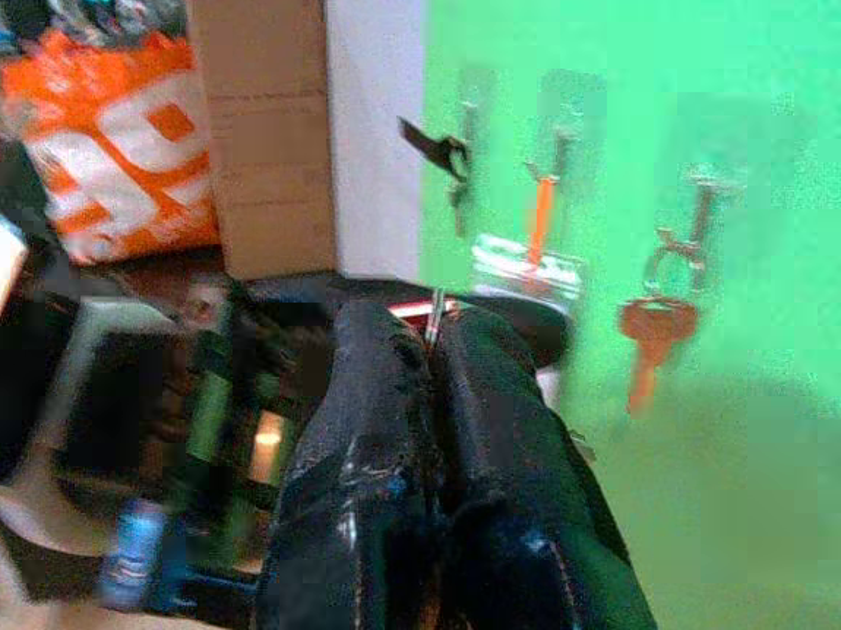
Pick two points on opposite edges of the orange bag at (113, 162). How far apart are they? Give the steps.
Physical size ≈ 30.3 cm
Edge pixels: (94, 49), (129, 256)
Apparent size = √((129 − 94)² + (256 − 49)²) = 210 px
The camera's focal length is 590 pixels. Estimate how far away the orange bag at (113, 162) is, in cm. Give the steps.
Distance = focal length × physical size / apparent size = 590 × 30.3 / 210 = 85.1 cm
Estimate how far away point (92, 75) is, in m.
0.827
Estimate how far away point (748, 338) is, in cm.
18.1
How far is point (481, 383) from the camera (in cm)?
7.2
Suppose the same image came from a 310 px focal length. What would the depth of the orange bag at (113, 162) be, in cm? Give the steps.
Distance = focal length × physical size / apparent size = 310 × 30.3 / 210 = 44.7 cm
